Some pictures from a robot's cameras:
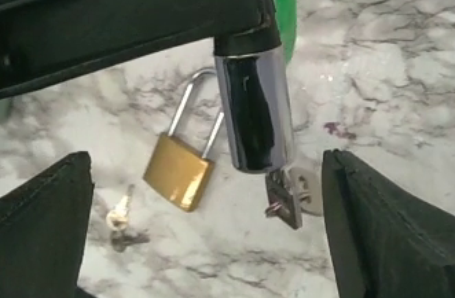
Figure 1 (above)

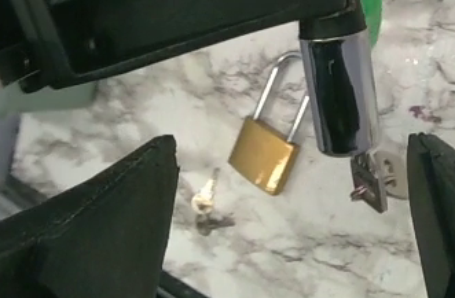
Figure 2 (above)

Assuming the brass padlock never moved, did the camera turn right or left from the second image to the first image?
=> Right.
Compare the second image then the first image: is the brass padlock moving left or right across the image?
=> Left.
